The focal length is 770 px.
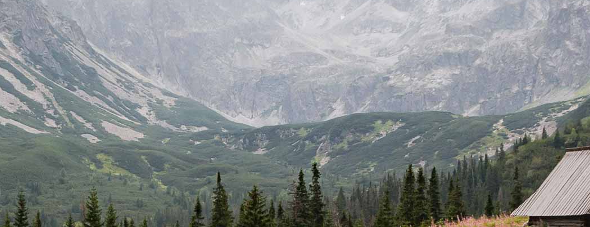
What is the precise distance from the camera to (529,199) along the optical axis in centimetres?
3328

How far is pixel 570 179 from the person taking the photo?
30873 millimetres

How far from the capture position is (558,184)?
103 feet

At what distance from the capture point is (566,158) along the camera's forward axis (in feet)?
112

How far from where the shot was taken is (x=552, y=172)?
3364 centimetres

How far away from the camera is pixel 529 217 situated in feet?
101

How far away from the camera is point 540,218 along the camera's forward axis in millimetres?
30066
